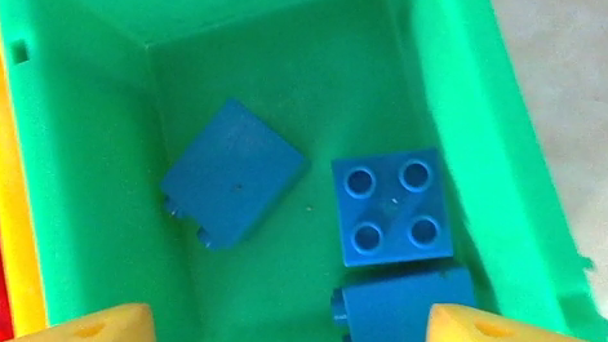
[request] Nudge the blue brick at [384, 312] a little leftward in the picture: are the blue lego at [234, 171] and the blue brick at [384, 312] then closer together or further apart?
[reply] Closer together
[request] If the blue lego at [234, 171] had been mistakenly moved to exactly where the blue brick at [384, 312] is, which way would it need to go back in the image, left or right?
[reply] Left
